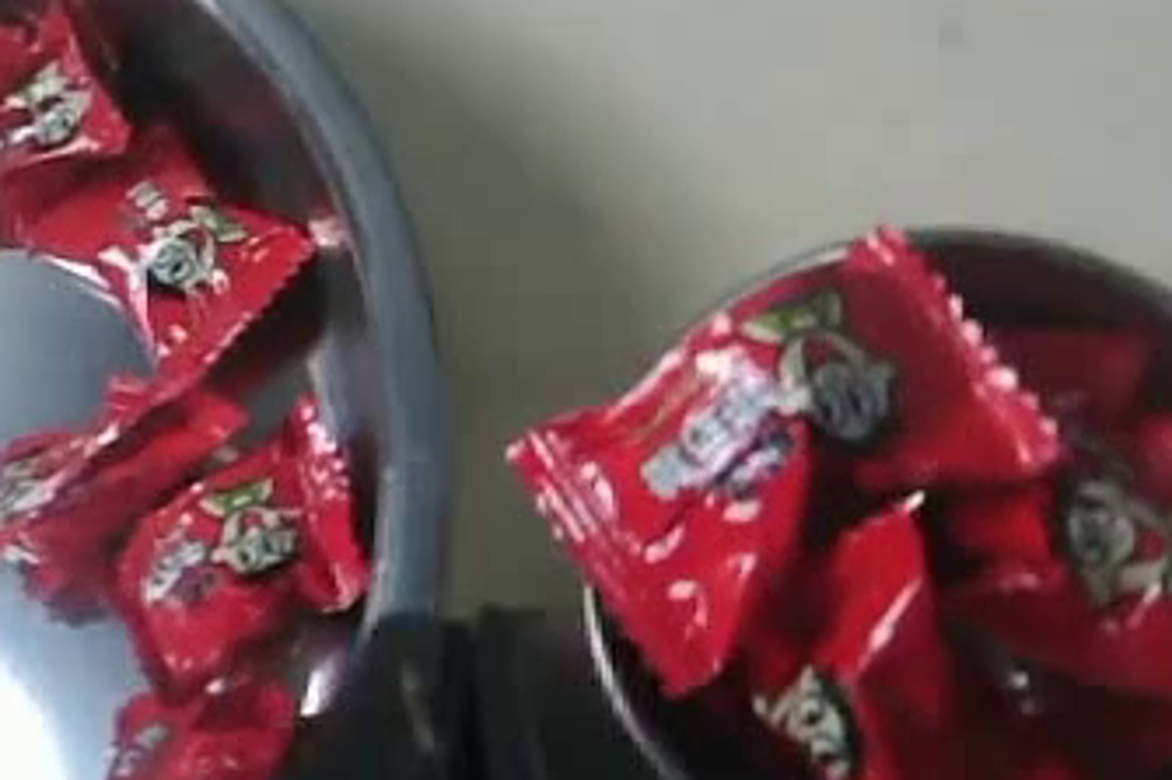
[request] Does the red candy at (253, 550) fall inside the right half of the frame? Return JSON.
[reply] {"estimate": "no"}
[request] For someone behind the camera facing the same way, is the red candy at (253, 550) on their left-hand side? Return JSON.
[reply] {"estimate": "yes"}
